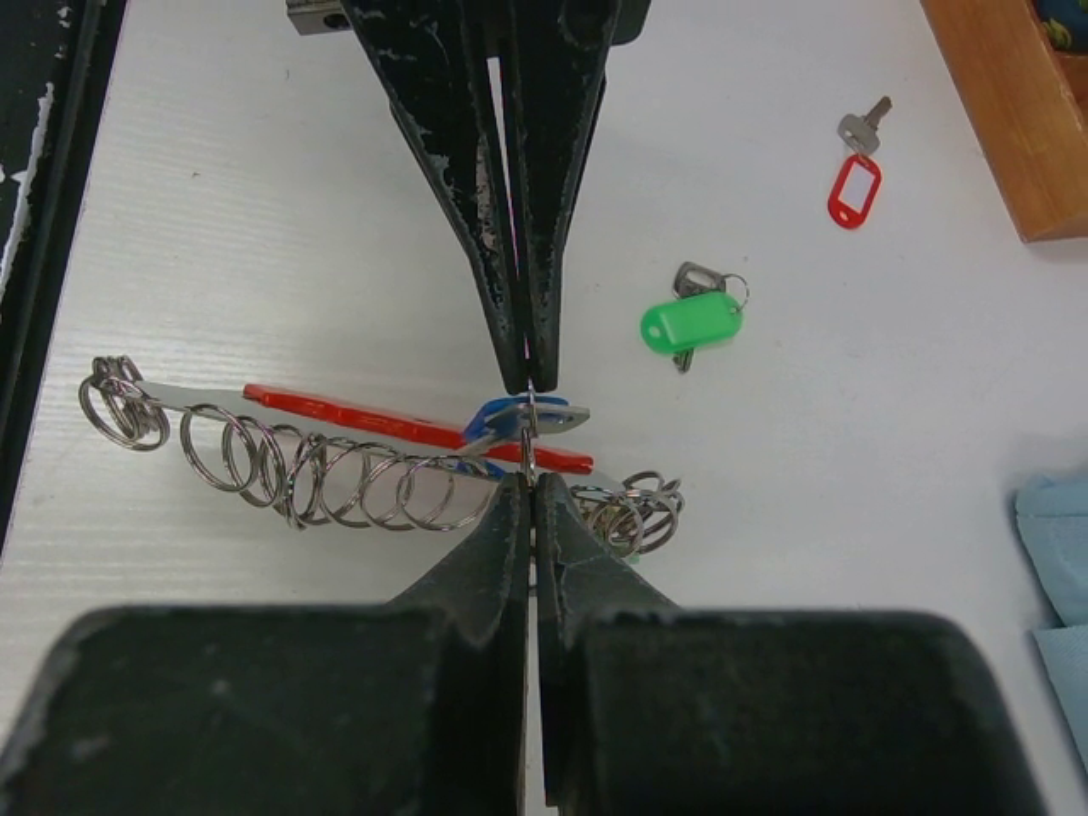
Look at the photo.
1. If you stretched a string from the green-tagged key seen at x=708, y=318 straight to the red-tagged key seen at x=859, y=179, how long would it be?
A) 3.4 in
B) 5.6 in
B
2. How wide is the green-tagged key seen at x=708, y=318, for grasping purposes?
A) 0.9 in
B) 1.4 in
A
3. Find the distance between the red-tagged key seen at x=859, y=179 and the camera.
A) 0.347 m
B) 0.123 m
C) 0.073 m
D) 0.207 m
A
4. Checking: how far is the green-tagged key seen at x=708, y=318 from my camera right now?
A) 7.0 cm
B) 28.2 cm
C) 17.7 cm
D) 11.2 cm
B
